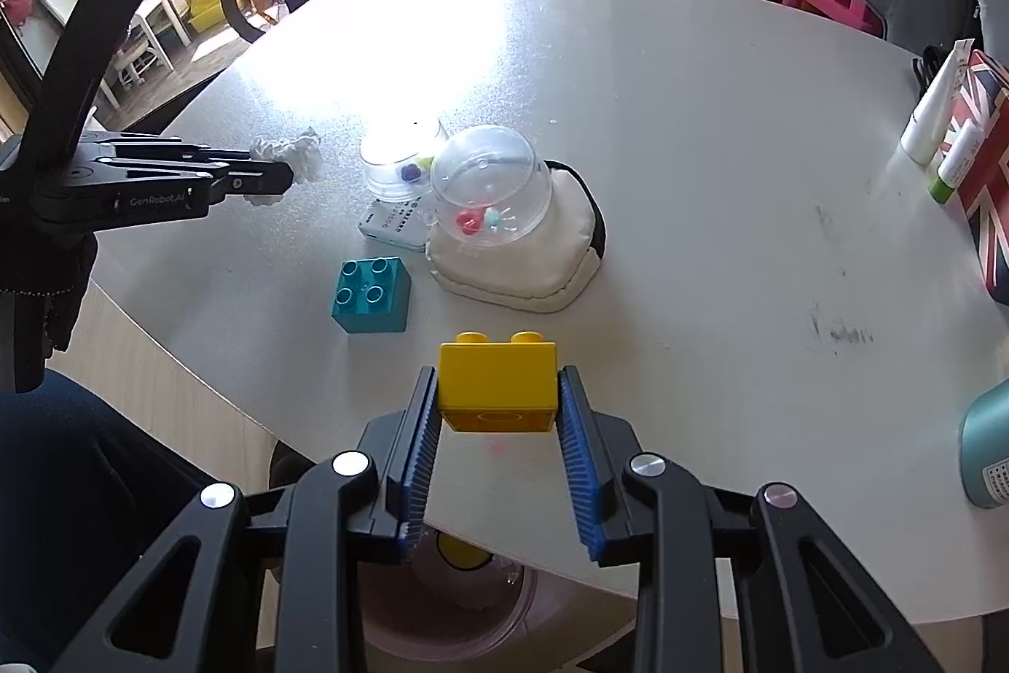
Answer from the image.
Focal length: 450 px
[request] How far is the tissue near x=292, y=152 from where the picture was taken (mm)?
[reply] about 228 millimeters
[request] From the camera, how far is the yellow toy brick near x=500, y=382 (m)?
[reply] about 0.115 meters
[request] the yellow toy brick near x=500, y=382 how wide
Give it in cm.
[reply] about 3.2 centimeters
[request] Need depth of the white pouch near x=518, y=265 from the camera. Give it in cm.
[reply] about 20.1 centimeters
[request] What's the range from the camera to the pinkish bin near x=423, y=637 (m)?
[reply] about 0.348 meters
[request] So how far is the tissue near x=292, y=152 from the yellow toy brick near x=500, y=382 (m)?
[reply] about 0.188 meters
